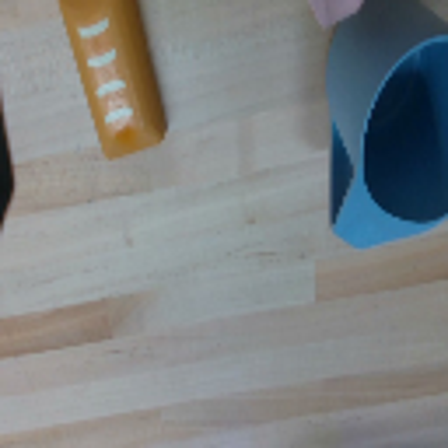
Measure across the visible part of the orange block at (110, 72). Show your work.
True span: about 4.9 cm
Edge pixels: (81, 81), (151, 61)
Apparent span = sqrt((151 - 81)^2 + (81 - 61)^2) = 73 px
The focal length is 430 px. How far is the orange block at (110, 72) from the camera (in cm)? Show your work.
Distance = focal length * true span / apparent span = 430 * 4.9 / 73 = 28.9 cm
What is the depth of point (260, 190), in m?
0.35
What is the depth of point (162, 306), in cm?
39.5
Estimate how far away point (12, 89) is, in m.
0.32
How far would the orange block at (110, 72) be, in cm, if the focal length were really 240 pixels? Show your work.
Distance = focal length * true span / apparent span = 240 * 4.9 / 73 = 16.1 cm
